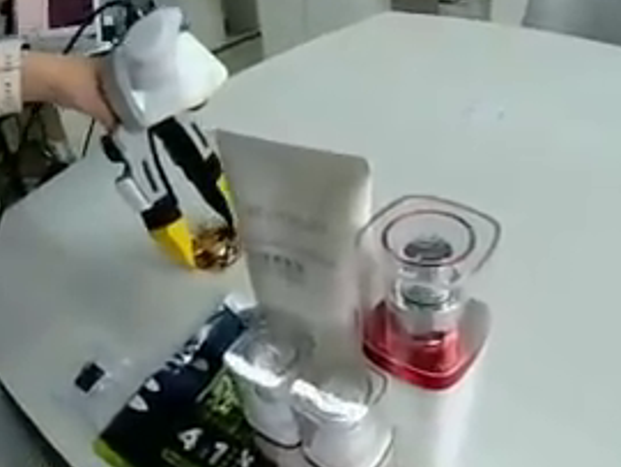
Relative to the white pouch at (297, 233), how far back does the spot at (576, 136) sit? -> 36.3 cm
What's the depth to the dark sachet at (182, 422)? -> 28.0 cm
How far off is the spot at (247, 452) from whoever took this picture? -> 25.7 cm
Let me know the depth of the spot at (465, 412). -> 17.7 cm
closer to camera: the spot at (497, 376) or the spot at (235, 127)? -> The spot at (497, 376)
